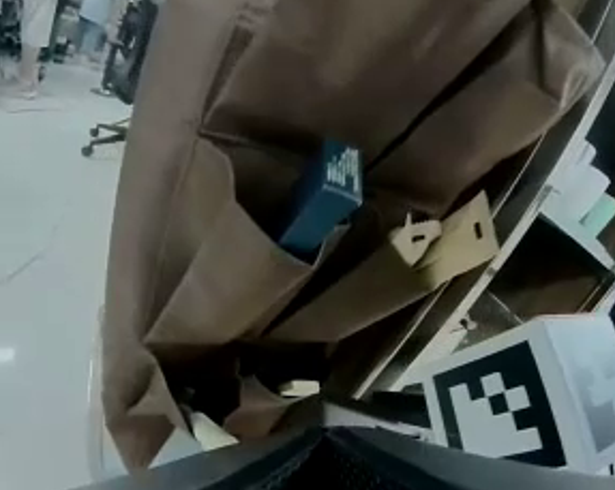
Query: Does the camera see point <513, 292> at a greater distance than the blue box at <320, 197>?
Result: Yes
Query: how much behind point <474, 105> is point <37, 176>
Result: 99.1 centimeters
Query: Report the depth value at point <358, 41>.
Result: 13.9 centimeters
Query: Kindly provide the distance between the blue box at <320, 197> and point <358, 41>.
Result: 8.0 centimeters
